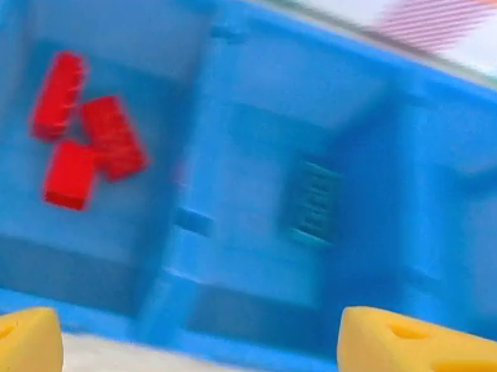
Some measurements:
Taken left-right from the claw, the blue brick at pixel x=310, y=201 is located 10cm to the right.
Along where the gripper points, the separation between its tips and the blue brick at pixel x=310, y=201 is 29cm.
